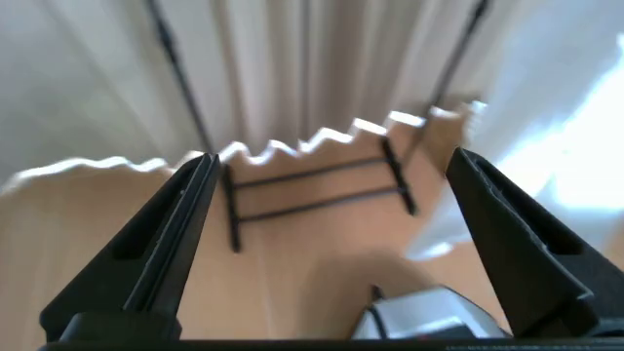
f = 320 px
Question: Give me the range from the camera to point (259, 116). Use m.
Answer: 1.272 m.

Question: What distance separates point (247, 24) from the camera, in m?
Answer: 0.934 m.

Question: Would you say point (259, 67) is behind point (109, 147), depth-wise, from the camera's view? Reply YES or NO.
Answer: NO.

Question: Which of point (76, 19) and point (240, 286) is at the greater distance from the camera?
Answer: Point (240, 286).

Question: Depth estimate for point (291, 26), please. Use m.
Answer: 0.947 m.

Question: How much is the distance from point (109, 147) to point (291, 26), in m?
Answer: 0.933 m.

